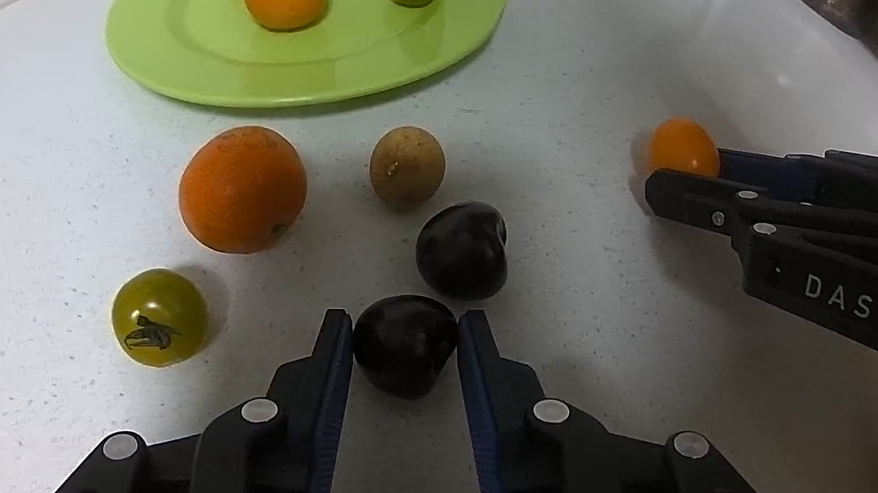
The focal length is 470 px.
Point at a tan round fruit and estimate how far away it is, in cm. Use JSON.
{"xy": [408, 168], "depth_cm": 15.0}
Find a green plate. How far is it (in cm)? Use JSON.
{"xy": [456, 38], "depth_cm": 20.3}
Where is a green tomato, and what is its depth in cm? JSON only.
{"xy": [158, 317], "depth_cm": 11.2}
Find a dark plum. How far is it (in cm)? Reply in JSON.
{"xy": [404, 355], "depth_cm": 11.3}
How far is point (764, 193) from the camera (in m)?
0.121
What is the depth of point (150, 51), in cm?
19.0
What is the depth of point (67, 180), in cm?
16.3
